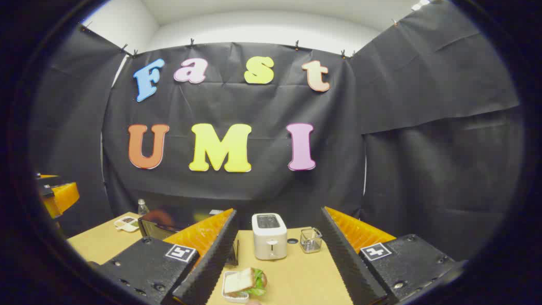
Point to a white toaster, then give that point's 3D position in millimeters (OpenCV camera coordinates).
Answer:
[270,235], at (-3, 330, 512)

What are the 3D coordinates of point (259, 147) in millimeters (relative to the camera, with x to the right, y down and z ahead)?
(-66, -32, 961)

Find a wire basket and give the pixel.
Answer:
(310, 240)

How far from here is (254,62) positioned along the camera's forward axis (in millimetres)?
1010

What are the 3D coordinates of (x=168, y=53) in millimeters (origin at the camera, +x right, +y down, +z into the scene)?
(-799, -854, 875)

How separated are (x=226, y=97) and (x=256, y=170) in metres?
0.539

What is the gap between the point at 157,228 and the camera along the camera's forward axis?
0.422 metres

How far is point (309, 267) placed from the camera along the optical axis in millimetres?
456

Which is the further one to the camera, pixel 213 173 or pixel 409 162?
pixel 213 173

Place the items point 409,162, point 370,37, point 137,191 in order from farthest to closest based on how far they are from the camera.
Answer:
point 370,37, point 137,191, point 409,162

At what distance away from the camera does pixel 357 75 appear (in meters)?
1.019

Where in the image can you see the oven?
[162,222]

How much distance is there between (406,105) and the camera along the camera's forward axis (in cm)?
62.2

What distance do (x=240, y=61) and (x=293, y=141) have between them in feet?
2.415

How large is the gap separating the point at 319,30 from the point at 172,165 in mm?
1785

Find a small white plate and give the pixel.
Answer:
[236,300]

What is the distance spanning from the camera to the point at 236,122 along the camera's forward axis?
37.93 inches

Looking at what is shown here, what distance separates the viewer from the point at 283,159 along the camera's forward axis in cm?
96.3

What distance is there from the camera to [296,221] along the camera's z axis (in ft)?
3.085

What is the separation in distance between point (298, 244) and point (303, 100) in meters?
0.942

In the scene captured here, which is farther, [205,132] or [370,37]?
[370,37]
